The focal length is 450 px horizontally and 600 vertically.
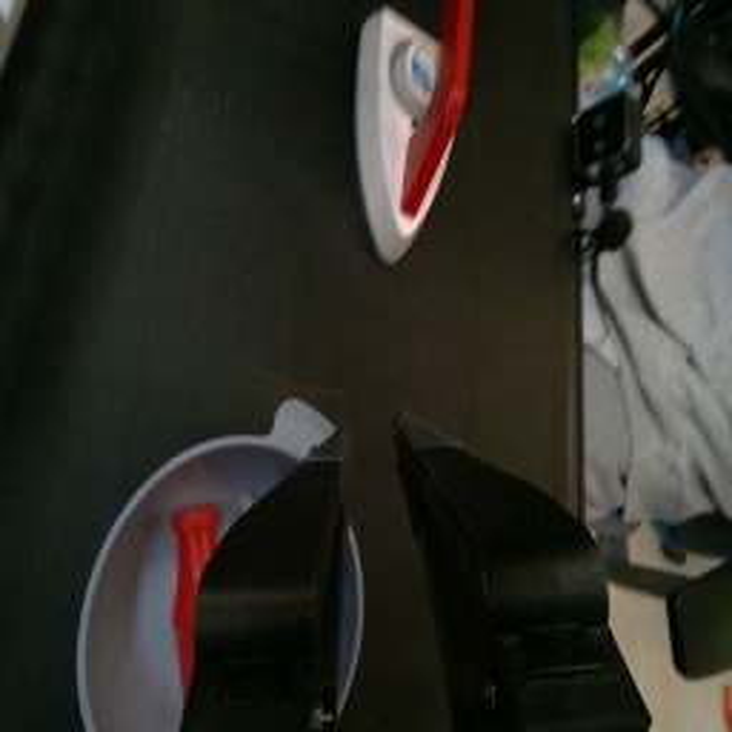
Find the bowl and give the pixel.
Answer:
(144, 559)

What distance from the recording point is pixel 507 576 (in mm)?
72

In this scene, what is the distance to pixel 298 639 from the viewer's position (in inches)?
2.73

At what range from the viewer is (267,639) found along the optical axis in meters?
0.069

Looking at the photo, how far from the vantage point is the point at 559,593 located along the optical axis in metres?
0.072
